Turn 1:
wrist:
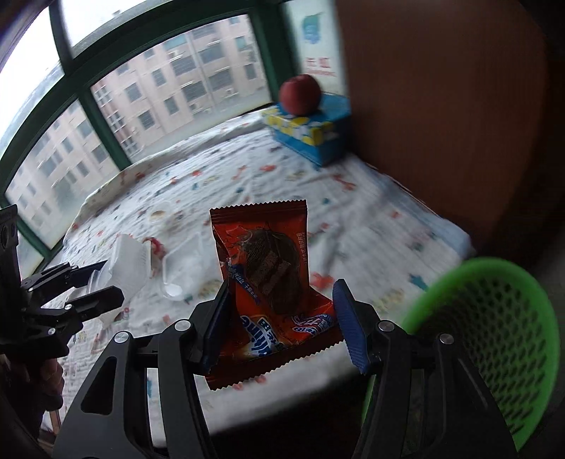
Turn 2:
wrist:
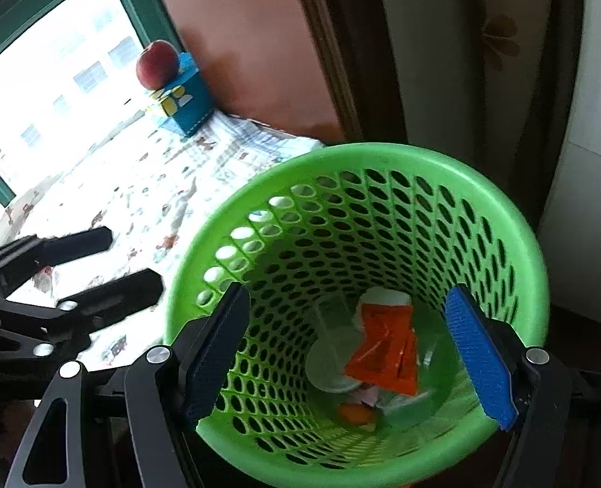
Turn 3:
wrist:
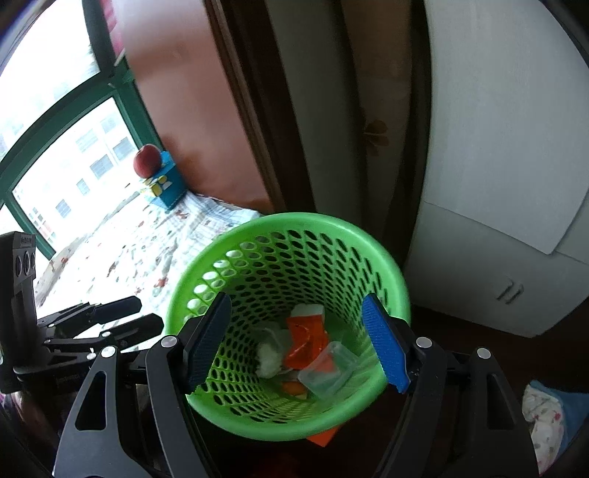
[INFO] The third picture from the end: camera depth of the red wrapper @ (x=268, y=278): 4.4 inches
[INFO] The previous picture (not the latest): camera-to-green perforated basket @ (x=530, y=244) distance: 6.9 inches
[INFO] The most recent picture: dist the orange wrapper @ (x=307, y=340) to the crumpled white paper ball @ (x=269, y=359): 3.0 inches
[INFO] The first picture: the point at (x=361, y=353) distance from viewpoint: 2.7 inches
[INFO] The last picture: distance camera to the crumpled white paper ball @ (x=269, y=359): 13.7 inches
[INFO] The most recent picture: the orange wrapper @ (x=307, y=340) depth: 13.7 inches
